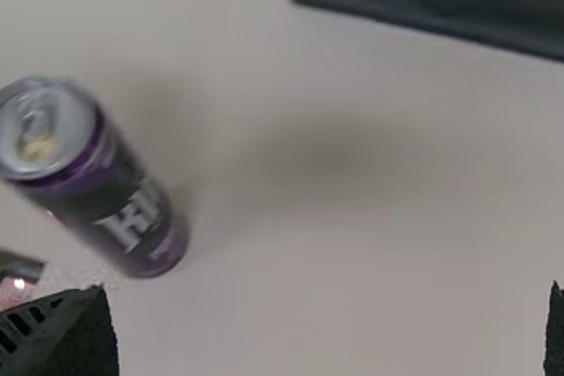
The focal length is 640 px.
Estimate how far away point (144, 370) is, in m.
0.399
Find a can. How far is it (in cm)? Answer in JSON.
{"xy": [47, 137], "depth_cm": 28.2}
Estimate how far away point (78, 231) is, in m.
0.331
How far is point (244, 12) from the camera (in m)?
0.485
